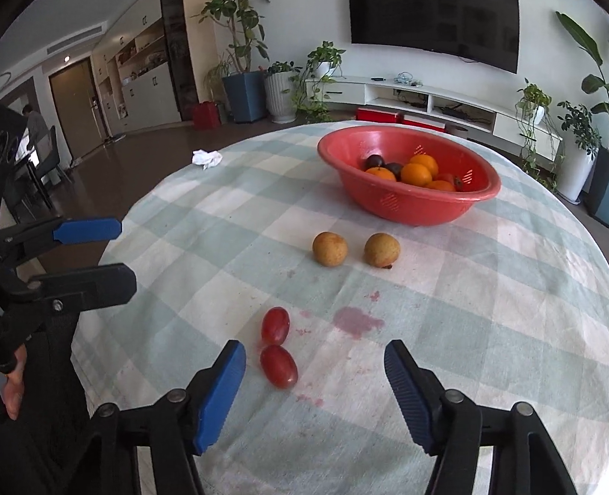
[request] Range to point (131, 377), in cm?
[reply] around 13.8 cm
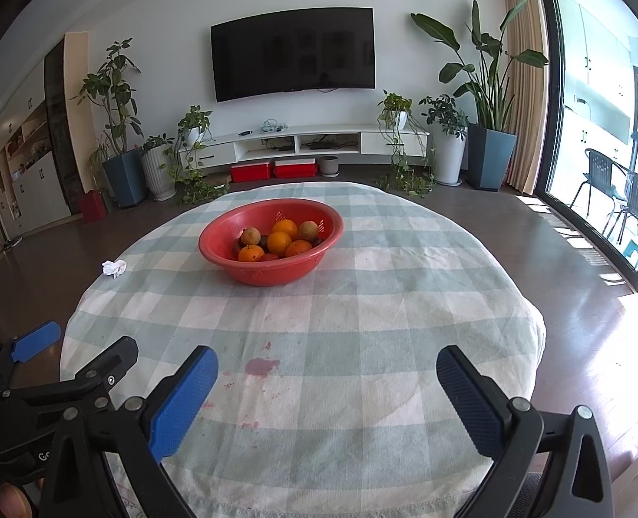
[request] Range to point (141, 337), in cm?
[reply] around 26.5 cm
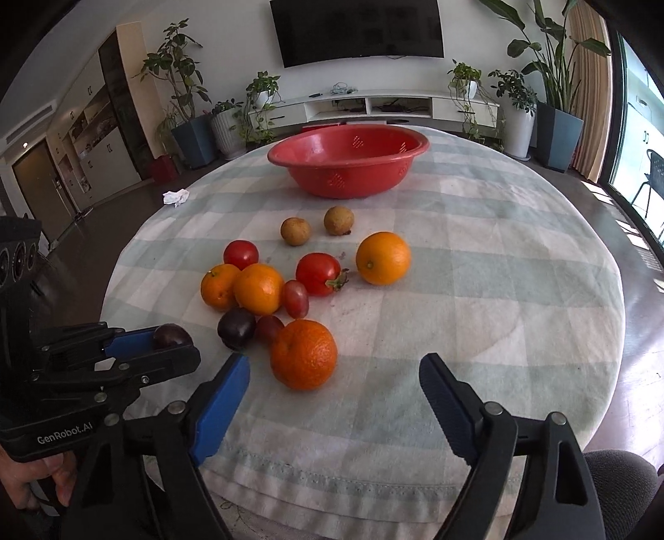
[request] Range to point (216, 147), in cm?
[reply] around 213.6 cm
